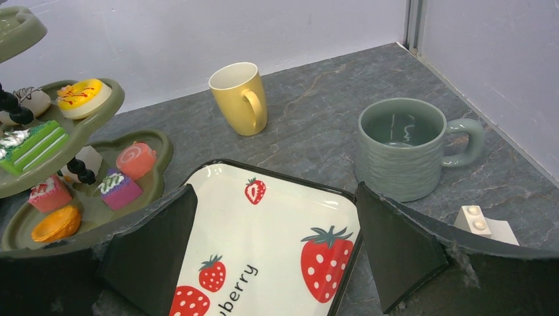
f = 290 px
Is the yellow mug less broad than 5 centimeters?
(1) Yes
(2) No
Answer: 2
Hey, the place where the yellow mug @ (237, 92) is: how would the strawberry tray @ (274, 241) have to move to get there, in the camera's left/right, up/down and forward/back?
(1) right by 5.5 centimeters, down by 19.4 centimeters, forward by 8.2 centimeters
(2) left by 5.5 centimeters, down by 19.4 centimeters, forward by 8.2 centimeters
(3) left by 5.5 centimeters, up by 19.4 centimeters, forward by 8.2 centimeters
(4) right by 5.5 centimeters, up by 19.4 centimeters, forward by 8.2 centimeters
Answer: 3
